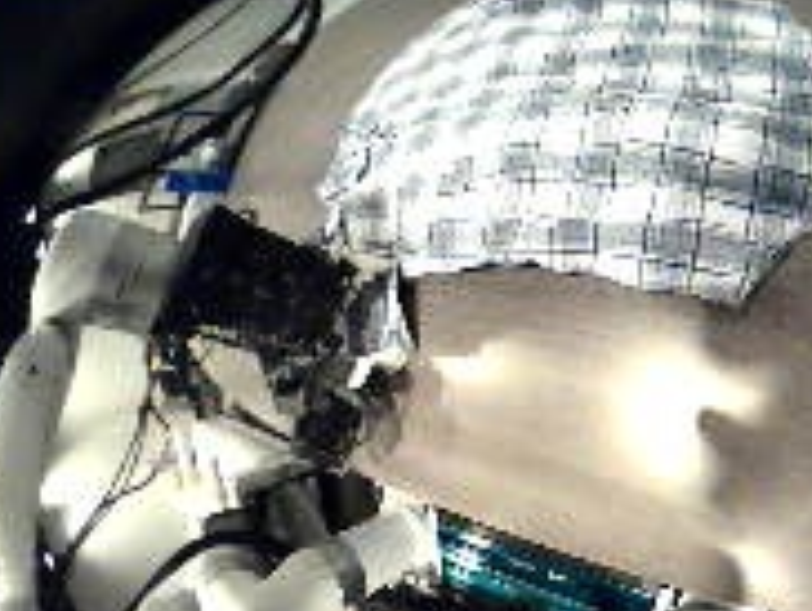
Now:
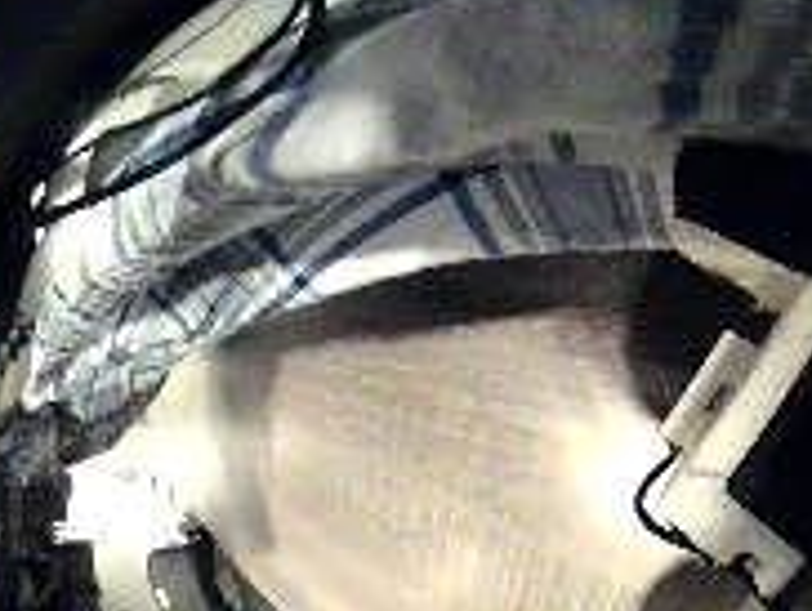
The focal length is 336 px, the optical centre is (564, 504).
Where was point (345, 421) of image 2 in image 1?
[479, 335]
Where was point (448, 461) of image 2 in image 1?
[546, 348]
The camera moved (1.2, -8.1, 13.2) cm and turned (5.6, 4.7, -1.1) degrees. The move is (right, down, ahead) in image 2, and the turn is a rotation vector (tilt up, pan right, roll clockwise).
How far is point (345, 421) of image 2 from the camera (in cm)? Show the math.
Match in image 1: (479, 335)
Lens distortion: too large to triangulate
Estimated depth: about 14.2 cm
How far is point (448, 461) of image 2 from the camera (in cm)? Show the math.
Match in image 1: (546, 348)
Lens distortion: too large to triangulate
Estimated depth: about 12.6 cm
